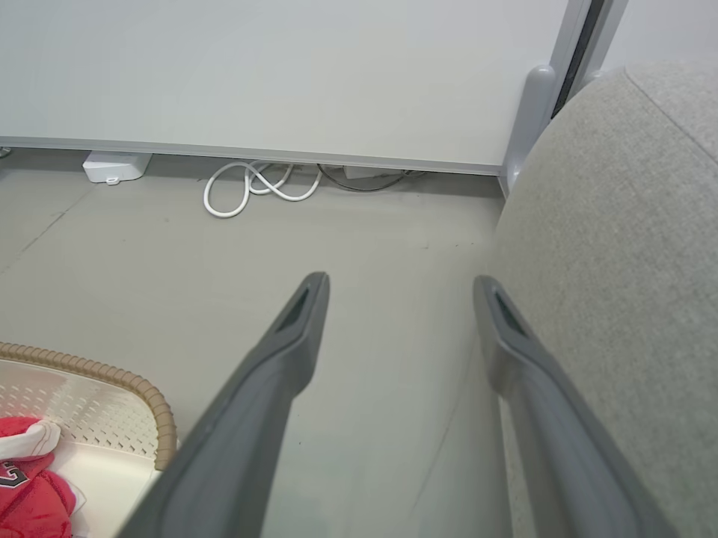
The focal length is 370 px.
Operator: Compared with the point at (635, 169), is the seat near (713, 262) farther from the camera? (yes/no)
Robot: No.
